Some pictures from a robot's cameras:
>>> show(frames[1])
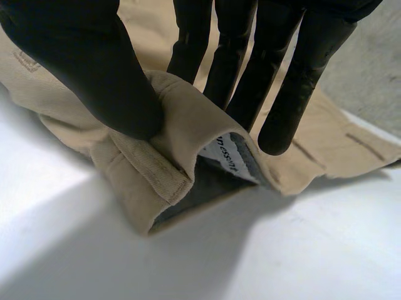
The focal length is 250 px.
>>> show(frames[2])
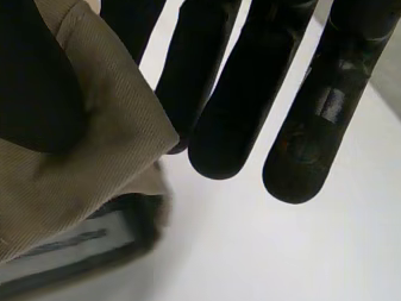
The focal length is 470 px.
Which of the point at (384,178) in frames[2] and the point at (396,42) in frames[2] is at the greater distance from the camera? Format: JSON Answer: {"result": "point at (396,42) in frames[2]"}
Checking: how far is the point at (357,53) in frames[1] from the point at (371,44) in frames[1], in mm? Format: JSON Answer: {"result_mm": 30}
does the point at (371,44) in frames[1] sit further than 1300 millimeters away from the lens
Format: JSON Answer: {"result": false}
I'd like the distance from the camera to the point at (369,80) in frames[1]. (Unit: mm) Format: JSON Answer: {"result_mm": 577}
